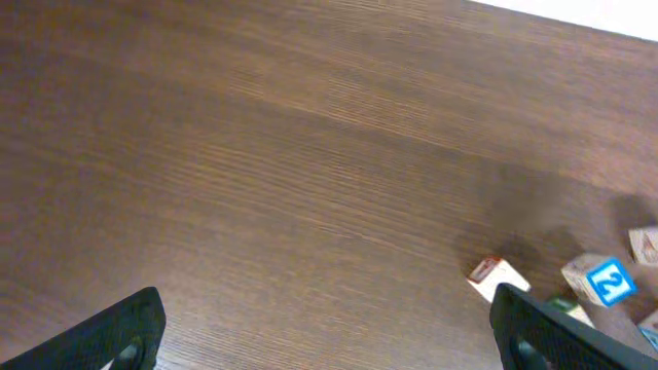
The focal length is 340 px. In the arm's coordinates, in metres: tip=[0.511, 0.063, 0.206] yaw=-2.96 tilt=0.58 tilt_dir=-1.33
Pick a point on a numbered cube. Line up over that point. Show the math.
Numbered cube: pixel (597, 276)
Going straight down, the gripper lands at: (336, 251)
Gap right in the picture ≈ 0.212 m
Gap up in the picture ≈ -0.015 m
Picture right, in the arm's axes = (cos(yaw), sin(yaw)) = (cos(-2.96), sin(-2.96)) = (-0.984, -0.181)
Picture up, in the arm's axes = (-sin(yaw), cos(yaw)) = (0.181, -0.984)
Move = gap right * picture right + gap up * picture up = 0.212 * (-0.984, -0.181) + (-0.015) * (0.181, -0.984) = (-0.211, -0.024) m
New position = tip + move = (0.511, 0.063) + (-0.211, -0.024) = (0.300, 0.039) m
Length of the move = sqrt((-0.211)^2 + (-0.024)^2) = 0.212 m
Lined up to begin with (within 0.02 m)? 0.212 >= 0.02, so no
